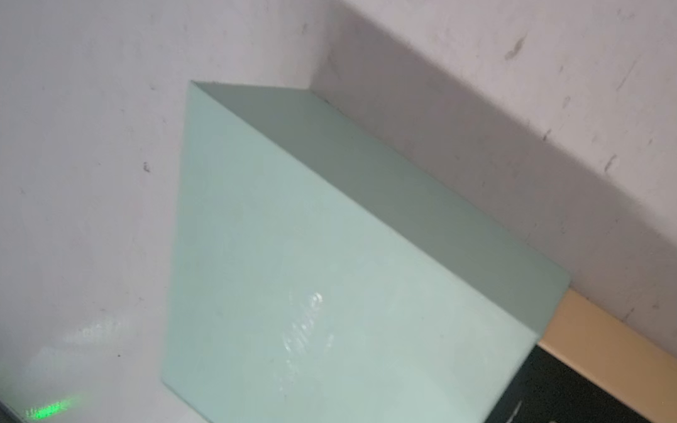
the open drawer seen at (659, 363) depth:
3.1 in
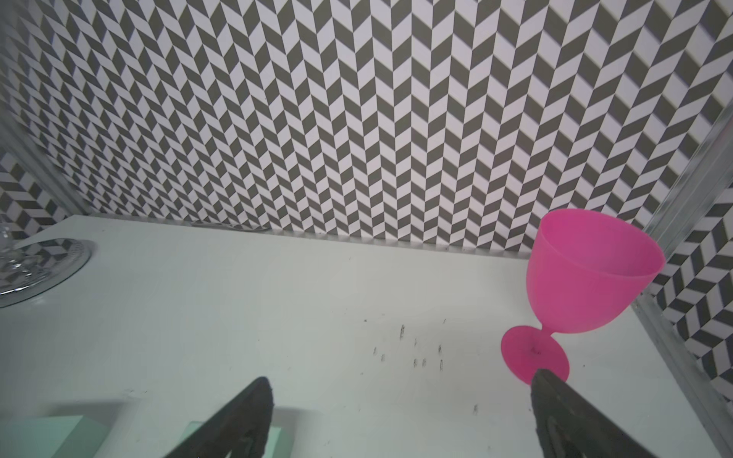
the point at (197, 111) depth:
16.5 in
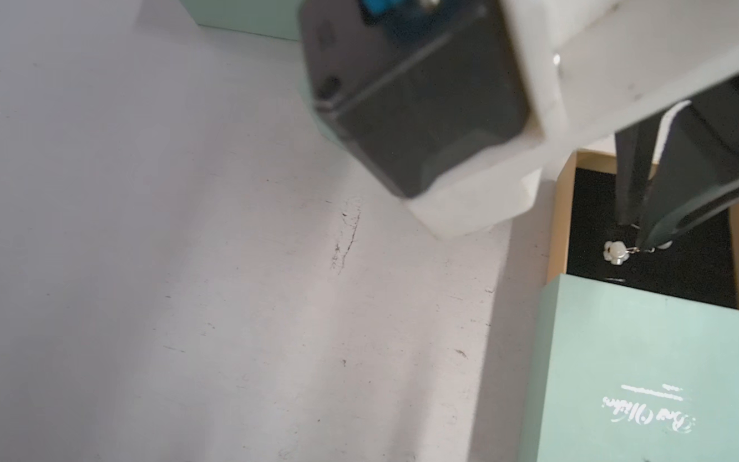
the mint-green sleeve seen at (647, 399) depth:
5.1 in
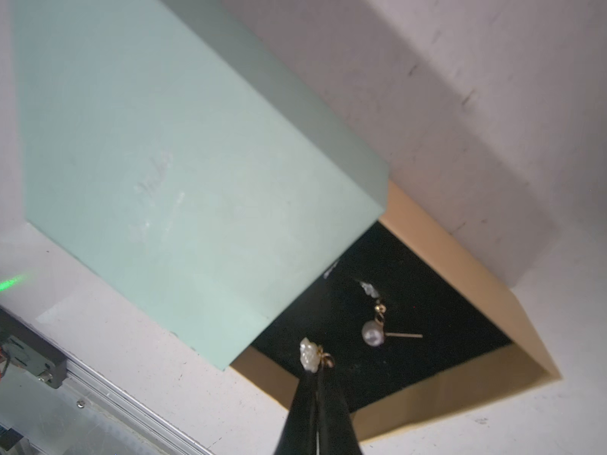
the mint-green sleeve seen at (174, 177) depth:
2.5 in
